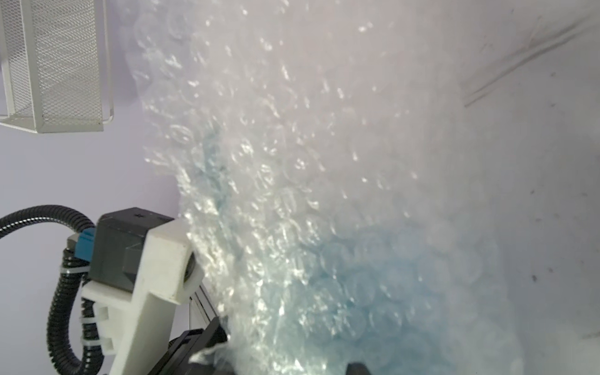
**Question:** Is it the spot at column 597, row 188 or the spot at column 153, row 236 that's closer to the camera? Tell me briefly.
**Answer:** The spot at column 597, row 188 is nearer the lens.

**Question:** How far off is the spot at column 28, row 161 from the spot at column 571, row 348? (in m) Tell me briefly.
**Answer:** Estimated: 0.573 m.

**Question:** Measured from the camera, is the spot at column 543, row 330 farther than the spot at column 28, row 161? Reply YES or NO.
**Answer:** NO

